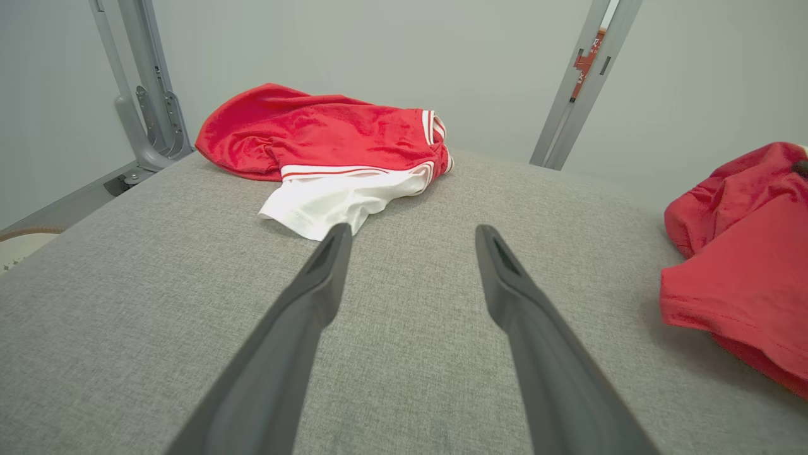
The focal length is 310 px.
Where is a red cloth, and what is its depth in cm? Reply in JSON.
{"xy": [733, 294], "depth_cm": 18.7}
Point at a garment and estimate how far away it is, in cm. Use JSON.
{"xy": [355, 153], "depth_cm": 33.4}
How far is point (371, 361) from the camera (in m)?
0.18
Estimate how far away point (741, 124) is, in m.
0.60
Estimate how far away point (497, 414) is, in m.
0.17
